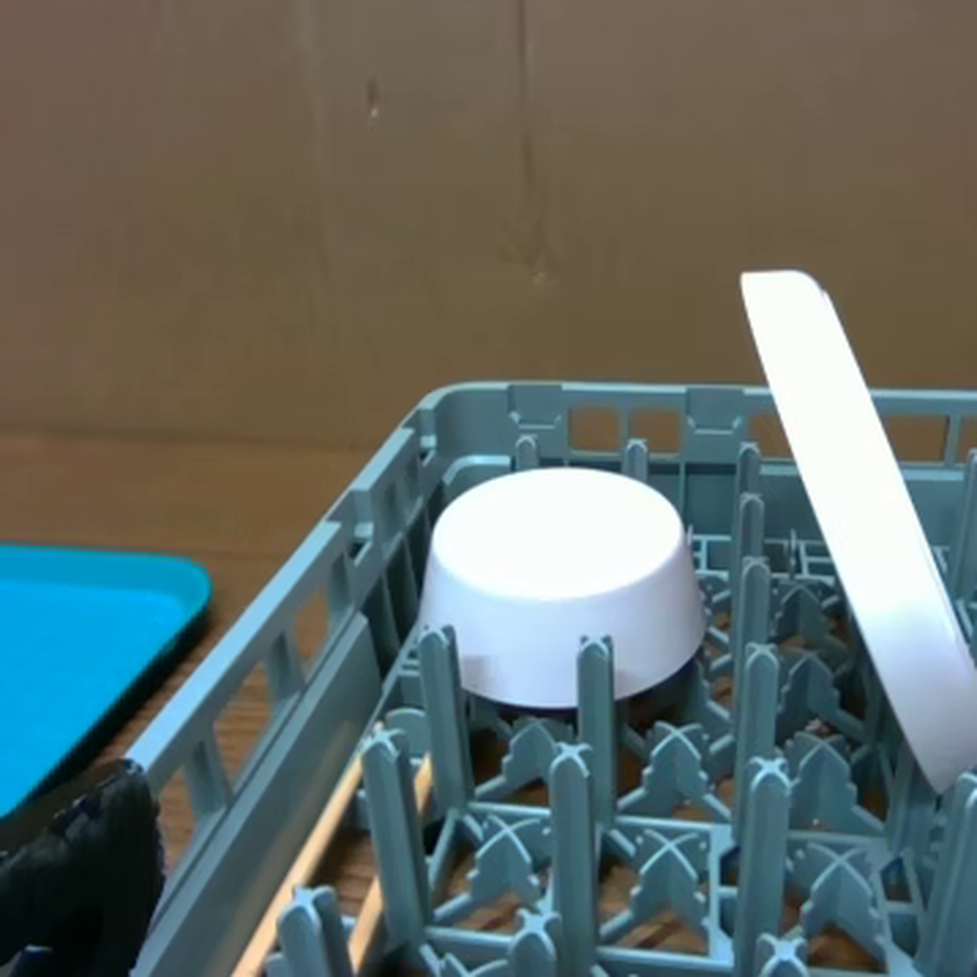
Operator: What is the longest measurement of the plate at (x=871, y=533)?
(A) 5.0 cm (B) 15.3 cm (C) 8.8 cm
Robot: (B)
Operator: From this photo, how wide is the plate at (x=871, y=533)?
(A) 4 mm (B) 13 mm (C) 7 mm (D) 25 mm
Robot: (D)
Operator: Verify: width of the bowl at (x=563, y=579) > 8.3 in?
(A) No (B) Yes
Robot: (A)
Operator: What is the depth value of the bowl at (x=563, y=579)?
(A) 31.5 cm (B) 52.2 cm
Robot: (A)
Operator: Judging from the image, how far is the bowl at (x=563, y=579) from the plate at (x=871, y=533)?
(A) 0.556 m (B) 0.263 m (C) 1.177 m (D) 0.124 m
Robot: (D)
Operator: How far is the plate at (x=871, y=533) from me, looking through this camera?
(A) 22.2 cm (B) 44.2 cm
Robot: (A)
